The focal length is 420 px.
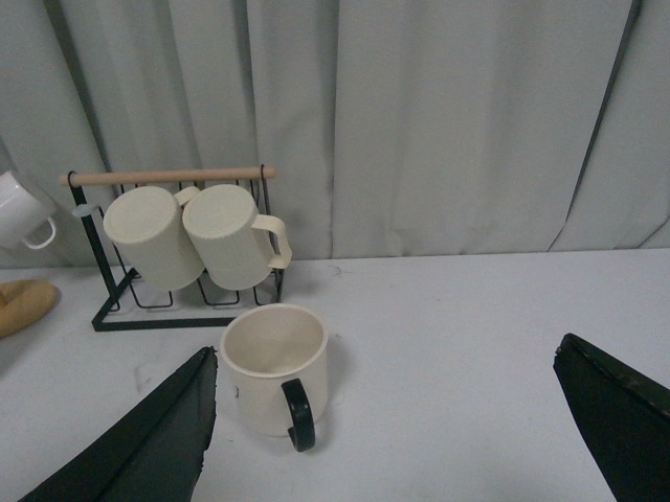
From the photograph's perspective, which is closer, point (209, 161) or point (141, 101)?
point (141, 101)

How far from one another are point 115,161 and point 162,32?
0.182m

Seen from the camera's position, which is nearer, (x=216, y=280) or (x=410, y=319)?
(x=216, y=280)

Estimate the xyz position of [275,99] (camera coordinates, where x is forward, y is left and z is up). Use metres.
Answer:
(0.471, 0.068, 0.177)

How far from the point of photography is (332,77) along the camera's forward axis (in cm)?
47.5

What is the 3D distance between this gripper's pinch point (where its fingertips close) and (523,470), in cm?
32.1

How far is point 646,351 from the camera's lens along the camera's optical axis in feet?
1.492

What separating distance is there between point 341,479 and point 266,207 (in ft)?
0.981

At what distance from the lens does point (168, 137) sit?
505mm

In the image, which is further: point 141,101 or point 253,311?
point 141,101

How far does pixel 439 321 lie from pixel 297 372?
0.243 m

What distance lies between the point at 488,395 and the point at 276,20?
435mm

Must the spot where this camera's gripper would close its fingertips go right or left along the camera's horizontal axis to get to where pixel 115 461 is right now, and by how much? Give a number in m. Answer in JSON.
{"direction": "left", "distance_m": 0.042}

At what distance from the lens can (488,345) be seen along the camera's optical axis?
1.534ft

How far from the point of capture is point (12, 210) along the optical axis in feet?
1.525

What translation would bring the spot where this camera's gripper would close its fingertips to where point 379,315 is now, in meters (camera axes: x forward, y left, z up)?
(0.416, -0.046, -0.051)

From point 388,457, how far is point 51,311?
0.464 meters

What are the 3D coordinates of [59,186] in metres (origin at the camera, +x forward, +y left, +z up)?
(0.537, 0.359, 0.090)

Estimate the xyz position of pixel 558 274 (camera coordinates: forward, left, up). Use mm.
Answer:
(586, -315, -26)

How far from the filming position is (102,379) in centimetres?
43.6

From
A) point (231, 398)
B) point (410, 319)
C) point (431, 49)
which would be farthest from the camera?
point (410, 319)

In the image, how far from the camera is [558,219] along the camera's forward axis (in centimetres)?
59.0

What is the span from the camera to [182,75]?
0.458 meters

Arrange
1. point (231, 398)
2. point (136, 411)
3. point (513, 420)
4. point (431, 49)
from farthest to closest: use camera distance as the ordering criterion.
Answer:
point (431, 49)
point (231, 398)
point (513, 420)
point (136, 411)

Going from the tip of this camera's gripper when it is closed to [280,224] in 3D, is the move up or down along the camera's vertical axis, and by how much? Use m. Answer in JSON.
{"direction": "up", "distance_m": 0.055}

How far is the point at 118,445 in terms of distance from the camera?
0.068m

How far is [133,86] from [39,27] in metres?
0.106
